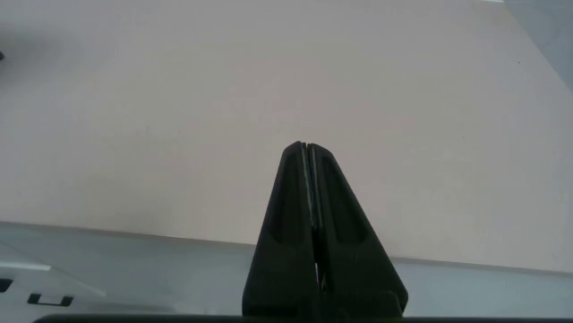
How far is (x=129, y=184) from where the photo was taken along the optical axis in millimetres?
334

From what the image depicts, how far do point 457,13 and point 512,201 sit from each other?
0.42 metres

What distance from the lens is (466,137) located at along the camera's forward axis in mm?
403

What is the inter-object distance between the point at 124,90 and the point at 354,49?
366mm

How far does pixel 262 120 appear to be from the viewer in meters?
0.40

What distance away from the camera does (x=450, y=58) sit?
0.50 metres

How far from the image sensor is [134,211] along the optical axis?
318 millimetres

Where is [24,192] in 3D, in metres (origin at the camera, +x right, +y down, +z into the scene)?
(-0.288, 0.036, 0.321)

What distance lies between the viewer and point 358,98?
0.43 meters

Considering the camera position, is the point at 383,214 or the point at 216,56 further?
the point at 216,56

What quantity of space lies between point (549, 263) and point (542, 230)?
0.125 feet

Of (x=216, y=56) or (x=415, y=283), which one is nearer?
(x=415, y=283)

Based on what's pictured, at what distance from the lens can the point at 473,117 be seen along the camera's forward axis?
1.396 feet

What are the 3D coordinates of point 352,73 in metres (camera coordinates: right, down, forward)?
(0.105, -0.137, 0.463)

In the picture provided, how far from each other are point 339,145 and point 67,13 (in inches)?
20.54

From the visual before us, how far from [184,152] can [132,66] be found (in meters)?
0.18

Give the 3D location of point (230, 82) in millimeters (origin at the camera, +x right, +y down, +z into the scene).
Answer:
(-81, -113, 433)

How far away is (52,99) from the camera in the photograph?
394 mm

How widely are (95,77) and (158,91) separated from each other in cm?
9.8

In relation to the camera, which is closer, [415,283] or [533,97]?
[415,283]

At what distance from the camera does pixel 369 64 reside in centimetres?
47.8
